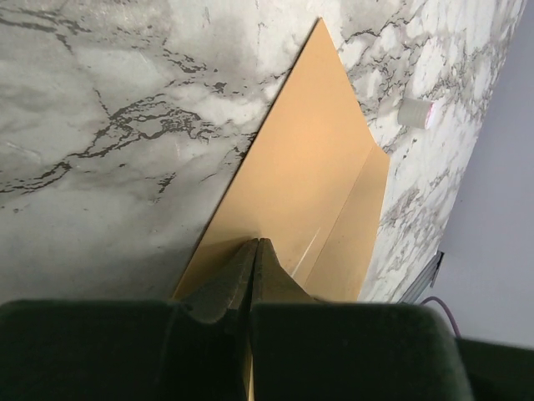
Report the distance the envelope lies ahead of the fingertips along the gripper's heading.
=> about 3.6 centimetres
Tell me the sideways offset of the envelope relative to the end effector.
=> 2.6 centimetres to the right
